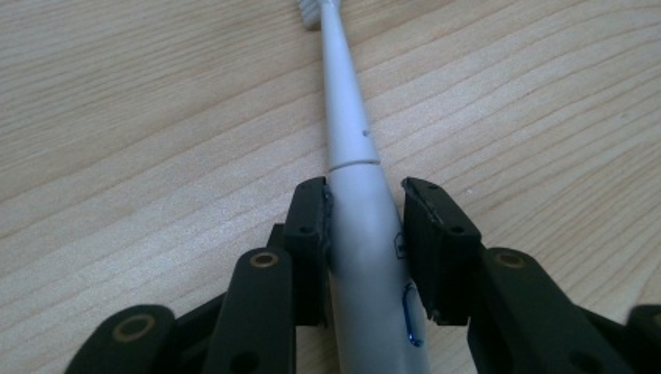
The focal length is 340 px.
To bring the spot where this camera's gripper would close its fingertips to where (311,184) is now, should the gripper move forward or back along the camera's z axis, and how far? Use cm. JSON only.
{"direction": "back", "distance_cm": 2.2}

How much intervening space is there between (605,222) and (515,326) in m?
0.096

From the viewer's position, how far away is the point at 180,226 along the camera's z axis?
10.9 cm

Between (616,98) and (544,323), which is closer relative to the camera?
(544,323)

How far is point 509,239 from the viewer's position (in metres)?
0.116

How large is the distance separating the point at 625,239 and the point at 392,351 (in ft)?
0.334

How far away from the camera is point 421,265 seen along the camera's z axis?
8.1cm

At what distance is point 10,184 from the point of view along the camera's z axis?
10.8 centimetres

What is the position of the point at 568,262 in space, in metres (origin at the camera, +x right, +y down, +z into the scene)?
(0.082, 0.026, 0.116)

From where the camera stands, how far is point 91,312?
10.3 centimetres

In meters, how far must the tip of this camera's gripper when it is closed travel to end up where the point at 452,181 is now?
0.035

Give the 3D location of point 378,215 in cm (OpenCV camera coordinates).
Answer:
(1.2, 0.7, 8.7)

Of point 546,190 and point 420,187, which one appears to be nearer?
point 420,187

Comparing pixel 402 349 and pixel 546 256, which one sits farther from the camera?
pixel 546 256

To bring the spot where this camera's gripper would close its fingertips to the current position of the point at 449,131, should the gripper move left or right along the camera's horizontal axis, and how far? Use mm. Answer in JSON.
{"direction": "right", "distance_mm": 33}

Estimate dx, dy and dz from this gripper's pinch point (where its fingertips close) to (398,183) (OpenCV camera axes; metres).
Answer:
(0.014, -0.009, 0.003)

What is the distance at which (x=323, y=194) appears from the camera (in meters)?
0.089

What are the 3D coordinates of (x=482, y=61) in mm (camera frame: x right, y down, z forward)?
(58, -48, 128)

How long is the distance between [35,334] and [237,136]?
3.35 inches

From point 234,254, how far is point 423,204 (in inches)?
2.45

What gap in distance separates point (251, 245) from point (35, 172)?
0.075 m

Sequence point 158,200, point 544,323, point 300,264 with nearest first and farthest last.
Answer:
point 544,323 → point 300,264 → point 158,200

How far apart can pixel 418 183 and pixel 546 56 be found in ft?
0.287

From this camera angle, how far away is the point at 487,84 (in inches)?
4.96

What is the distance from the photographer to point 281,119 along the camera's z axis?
118 mm

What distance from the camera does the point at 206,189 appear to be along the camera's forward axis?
0.368ft

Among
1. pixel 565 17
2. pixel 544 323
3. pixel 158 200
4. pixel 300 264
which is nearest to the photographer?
pixel 544 323
